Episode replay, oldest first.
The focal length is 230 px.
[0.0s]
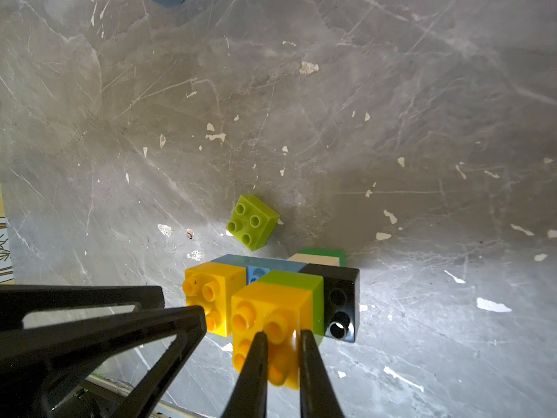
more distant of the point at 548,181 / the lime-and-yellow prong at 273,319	point at 548,181
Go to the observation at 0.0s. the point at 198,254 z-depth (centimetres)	21.8
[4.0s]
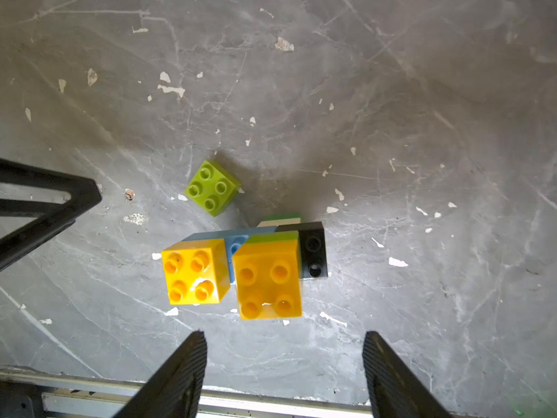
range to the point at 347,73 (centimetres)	18.7
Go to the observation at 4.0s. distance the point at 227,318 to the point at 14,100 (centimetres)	27.3
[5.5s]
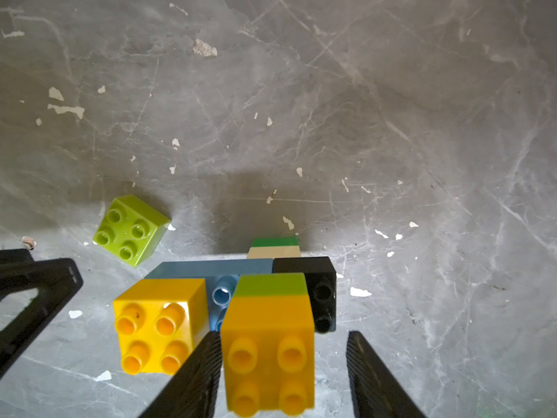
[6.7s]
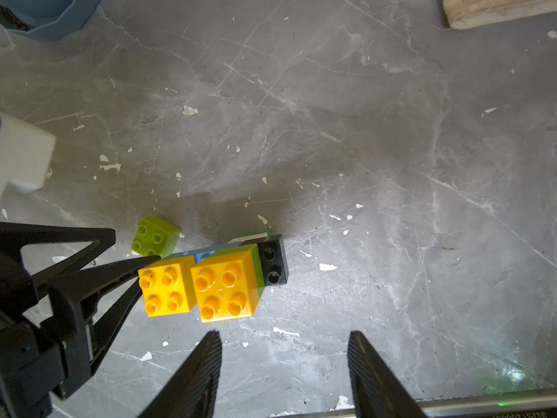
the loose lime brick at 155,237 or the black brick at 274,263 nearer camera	black brick
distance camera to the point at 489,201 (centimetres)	20.4
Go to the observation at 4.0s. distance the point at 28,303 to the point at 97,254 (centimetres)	9.9
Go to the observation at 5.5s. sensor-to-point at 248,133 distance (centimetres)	16.2
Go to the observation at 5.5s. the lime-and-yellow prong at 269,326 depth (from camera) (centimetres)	8.0
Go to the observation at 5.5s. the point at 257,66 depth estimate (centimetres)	15.6
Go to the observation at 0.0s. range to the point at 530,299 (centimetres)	12.7
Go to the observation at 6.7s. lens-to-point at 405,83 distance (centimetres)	20.5
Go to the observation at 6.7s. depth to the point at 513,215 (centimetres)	20.3
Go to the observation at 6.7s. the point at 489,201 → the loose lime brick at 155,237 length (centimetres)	30.3
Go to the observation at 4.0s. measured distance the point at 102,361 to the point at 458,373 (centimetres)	35.5
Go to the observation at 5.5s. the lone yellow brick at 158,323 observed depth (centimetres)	9.4
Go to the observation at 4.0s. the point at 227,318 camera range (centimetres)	22.8
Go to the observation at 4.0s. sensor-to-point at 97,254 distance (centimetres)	23.2
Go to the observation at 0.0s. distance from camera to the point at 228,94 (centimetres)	19.2
